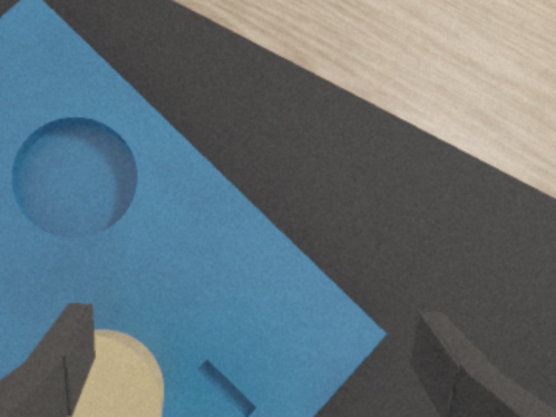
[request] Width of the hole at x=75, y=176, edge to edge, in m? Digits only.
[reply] 0.052
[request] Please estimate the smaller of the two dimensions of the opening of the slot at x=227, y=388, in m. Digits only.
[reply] 0.006
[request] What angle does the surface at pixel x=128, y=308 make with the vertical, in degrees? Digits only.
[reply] 90
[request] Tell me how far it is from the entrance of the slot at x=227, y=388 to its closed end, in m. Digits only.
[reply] 0.004
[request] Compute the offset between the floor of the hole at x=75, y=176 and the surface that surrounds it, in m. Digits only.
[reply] 0.010
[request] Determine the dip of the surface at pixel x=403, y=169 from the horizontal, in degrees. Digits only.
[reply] 0
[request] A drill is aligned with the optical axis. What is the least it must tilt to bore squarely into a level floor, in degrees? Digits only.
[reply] 14
